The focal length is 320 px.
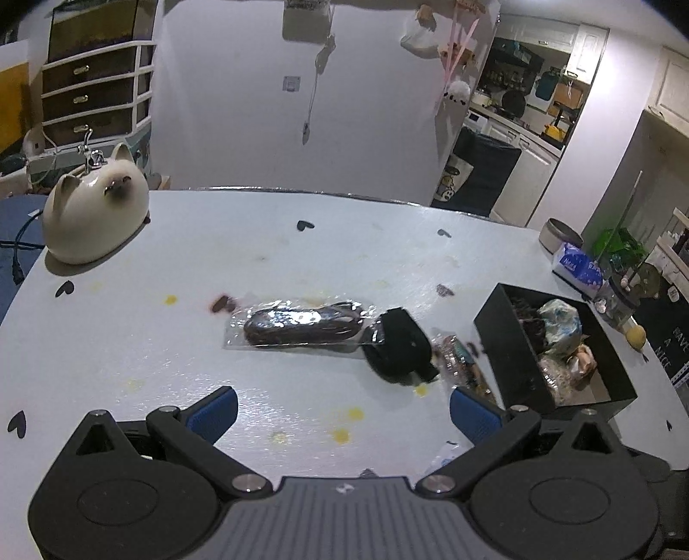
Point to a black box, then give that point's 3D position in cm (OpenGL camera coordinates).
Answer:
(513, 345), at (18.8, -3.4, -32.0)

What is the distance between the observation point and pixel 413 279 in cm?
43.7

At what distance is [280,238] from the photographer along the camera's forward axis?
0.436m

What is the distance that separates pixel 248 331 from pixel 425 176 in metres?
1.162

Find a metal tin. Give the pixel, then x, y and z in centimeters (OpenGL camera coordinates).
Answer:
(564, 235), at (51.3, 18.4, -59.9)

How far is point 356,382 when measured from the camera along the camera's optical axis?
0.304 metres

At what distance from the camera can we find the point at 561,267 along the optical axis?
0.561 meters

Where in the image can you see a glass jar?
(620, 302)

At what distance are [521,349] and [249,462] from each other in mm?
288

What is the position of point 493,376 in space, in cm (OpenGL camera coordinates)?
(17.9, -7.4, -34.8)

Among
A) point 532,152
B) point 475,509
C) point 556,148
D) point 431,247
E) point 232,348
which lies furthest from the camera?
point 532,152

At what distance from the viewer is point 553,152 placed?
1.618m

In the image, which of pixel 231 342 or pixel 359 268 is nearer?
pixel 231 342

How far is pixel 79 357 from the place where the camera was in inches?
9.43

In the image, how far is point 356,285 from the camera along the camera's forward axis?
402 mm

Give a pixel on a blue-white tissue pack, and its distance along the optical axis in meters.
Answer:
(577, 265), 0.542 meters

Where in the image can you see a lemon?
[636, 335]

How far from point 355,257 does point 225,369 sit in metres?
0.244

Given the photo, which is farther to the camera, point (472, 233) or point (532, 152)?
point (532, 152)

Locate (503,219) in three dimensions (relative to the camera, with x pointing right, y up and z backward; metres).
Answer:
(1.249, 0.741, -2.214)

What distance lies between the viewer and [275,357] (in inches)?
11.94

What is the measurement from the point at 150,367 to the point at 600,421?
1.052 feet

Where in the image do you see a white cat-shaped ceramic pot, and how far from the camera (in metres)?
(93, 218), 0.290 metres
